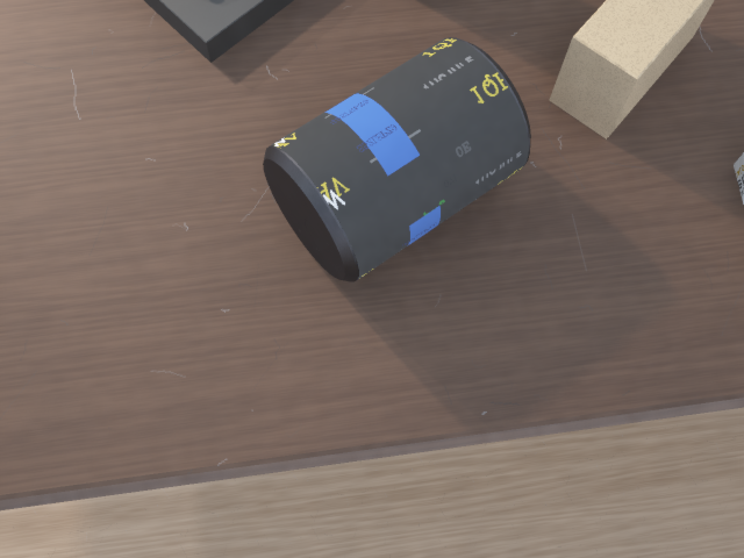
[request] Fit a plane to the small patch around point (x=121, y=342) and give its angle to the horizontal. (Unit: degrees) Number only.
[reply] 0
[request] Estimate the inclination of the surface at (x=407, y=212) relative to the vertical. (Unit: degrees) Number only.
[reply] 30
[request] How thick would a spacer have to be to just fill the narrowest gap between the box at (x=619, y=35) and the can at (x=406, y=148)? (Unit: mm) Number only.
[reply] 48
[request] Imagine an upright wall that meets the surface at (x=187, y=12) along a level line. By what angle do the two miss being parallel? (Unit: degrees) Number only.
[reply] 90
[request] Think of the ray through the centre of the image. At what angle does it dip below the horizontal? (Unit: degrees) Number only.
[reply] 68
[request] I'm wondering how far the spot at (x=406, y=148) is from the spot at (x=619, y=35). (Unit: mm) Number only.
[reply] 130
